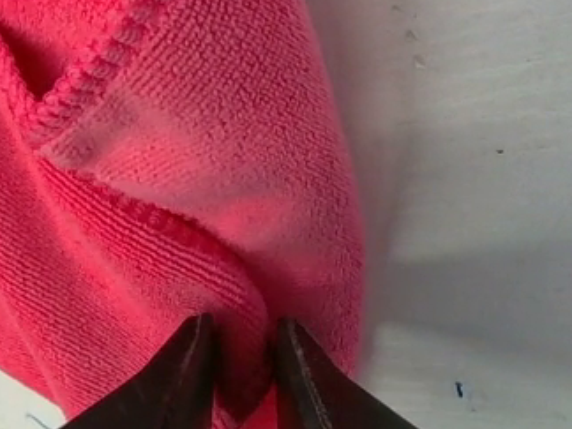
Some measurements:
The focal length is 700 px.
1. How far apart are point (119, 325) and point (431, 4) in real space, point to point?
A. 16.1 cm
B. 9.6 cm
B
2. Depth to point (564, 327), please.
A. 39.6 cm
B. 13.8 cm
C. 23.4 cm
B
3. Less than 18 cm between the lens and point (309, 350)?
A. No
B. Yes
B
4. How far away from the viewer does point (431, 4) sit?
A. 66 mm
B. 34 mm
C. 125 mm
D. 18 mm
C
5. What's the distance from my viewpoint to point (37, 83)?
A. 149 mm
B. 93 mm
A
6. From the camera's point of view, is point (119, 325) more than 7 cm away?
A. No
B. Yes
B
